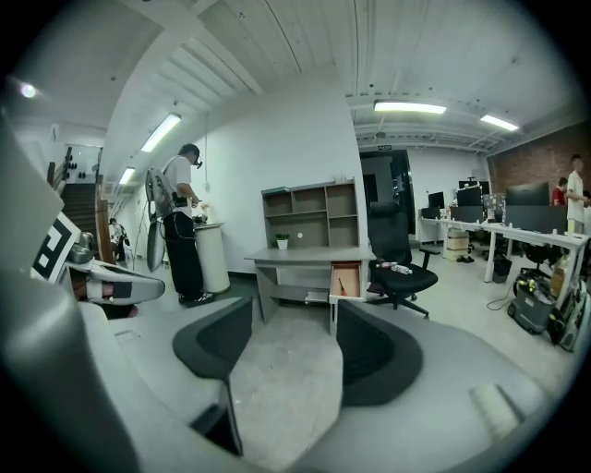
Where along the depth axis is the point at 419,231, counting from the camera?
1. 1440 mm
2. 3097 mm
2.
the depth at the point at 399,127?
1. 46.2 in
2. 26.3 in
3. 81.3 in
3.
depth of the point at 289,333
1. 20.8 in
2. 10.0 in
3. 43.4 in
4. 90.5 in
3.
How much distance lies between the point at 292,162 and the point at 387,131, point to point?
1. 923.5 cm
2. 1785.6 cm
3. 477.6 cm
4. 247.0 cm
4.
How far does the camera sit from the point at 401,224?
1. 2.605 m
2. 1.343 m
2.
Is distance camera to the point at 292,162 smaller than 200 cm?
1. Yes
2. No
1.
